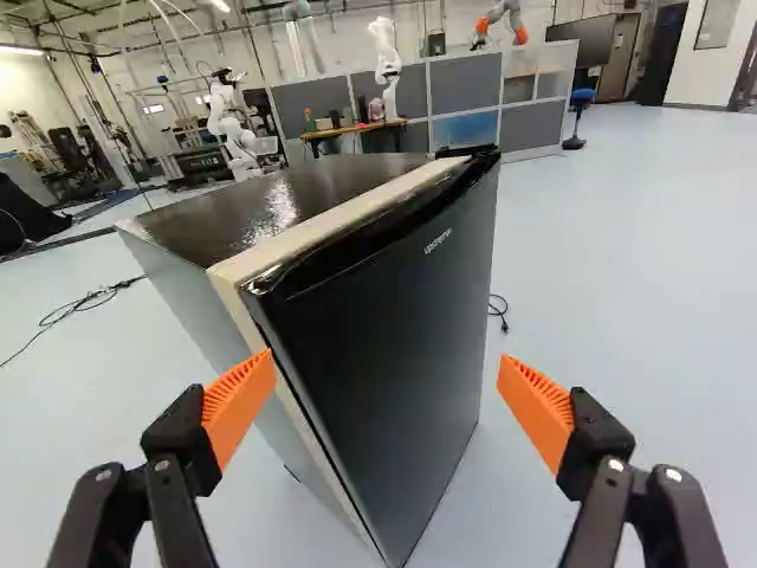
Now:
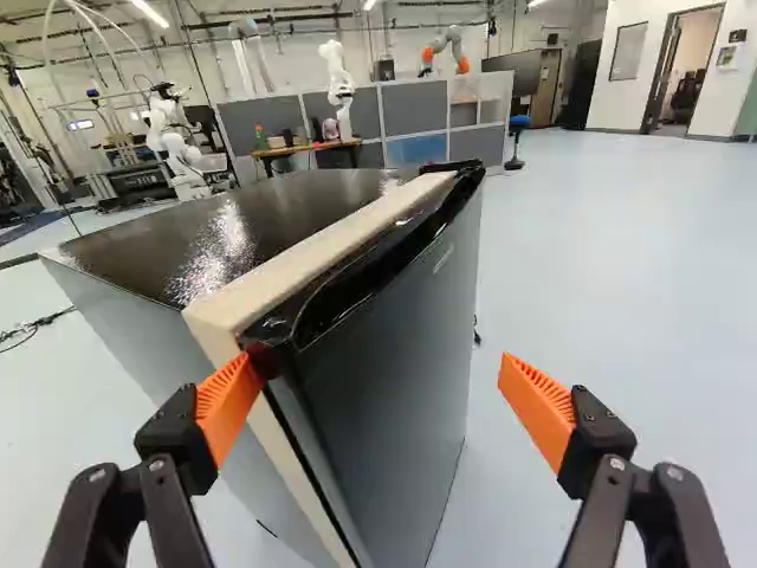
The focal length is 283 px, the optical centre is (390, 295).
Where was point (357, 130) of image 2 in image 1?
[403, 110]
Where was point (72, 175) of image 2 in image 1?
[146, 156]
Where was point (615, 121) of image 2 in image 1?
[699, 96]
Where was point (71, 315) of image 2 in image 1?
[144, 280]
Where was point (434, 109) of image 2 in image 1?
[486, 85]
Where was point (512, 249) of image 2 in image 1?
[558, 236]
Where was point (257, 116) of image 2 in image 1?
[307, 98]
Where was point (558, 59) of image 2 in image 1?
[636, 25]
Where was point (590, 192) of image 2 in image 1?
[659, 176]
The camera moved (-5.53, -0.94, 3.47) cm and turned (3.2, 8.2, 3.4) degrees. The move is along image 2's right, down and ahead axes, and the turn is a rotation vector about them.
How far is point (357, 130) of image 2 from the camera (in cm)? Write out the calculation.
Match in image 1: (403, 110)
Lens distortion: small
Corrected for the turn = (403, 110) rotated by (-3.2, -8.2, -3.4) degrees = (352, 131)
Shift in x = 352 - 357 = -5 px, too small to triangulate
Depth ≈ 328.3 cm
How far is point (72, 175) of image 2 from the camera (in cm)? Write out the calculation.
Match in image 1: (146, 156)
Lens distortion: too large to triangulate
Depth ≈ 528.1 cm
